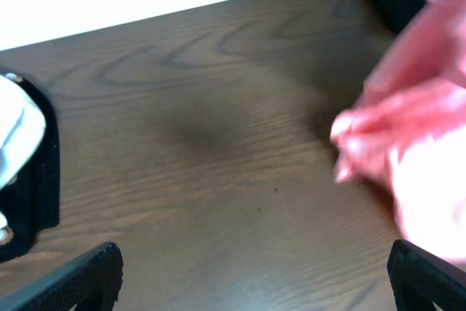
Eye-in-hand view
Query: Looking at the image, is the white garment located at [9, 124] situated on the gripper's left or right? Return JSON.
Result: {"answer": "left"}
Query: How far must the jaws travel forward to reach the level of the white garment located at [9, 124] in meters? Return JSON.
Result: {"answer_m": 0.245}
